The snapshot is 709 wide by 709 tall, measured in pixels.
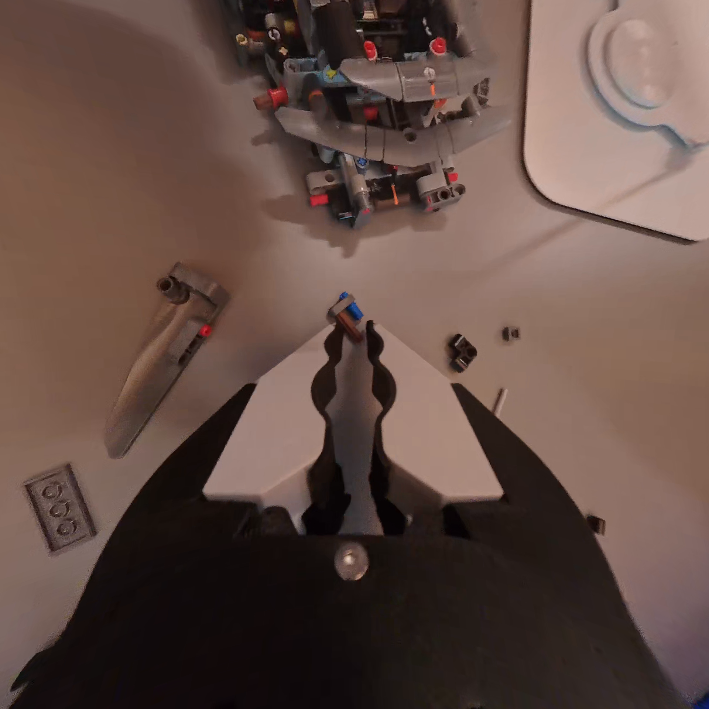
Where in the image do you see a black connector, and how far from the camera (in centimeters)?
(462,351), 16.2 centimeters

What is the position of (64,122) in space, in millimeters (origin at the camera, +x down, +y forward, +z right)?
(-107, 137, -134)

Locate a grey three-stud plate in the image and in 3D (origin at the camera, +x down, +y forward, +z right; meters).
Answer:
[59,506], at (0.063, 0.124, -0.123)

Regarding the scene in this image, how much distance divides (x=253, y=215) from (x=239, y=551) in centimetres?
15.0

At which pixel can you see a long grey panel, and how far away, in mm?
(168,353), 135 mm

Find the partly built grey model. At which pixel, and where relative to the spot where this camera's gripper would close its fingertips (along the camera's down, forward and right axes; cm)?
[376,115], offset (-11.5, 0.9, 1.1)

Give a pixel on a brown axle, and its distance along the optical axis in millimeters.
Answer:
[350,326], 154 millimeters

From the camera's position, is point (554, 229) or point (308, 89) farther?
point (554, 229)

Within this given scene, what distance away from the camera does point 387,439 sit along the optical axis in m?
0.076

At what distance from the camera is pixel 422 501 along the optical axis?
67 millimetres

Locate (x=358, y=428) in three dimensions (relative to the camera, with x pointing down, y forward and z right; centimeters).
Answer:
(3.8, 15.4, 0.2)

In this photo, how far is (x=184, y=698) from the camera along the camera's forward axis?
0.120 ft

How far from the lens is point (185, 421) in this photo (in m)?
0.138

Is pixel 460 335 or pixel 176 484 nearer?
pixel 176 484

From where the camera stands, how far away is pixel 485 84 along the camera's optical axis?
186 mm

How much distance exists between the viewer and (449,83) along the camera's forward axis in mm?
116

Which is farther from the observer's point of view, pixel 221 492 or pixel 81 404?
pixel 81 404

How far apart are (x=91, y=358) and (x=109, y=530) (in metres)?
0.075

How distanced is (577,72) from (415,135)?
17.0cm

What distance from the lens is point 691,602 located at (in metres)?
0.186

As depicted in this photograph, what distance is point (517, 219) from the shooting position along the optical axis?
187 mm

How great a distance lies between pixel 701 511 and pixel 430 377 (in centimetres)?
24.3
